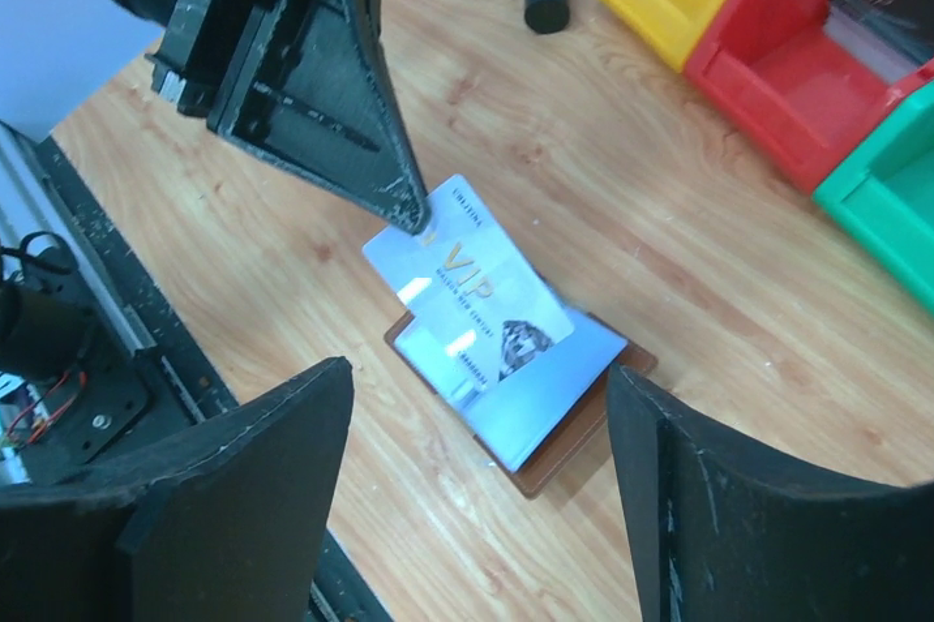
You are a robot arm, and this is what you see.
- How far does the camera sit from the card @ <457, 270> (inches)?
- Around 9.3 inches.
- Does the card @ <457, 270> fit in 6.1 inches of space side to side? Write 1 for yes and 0 for no.
- 1
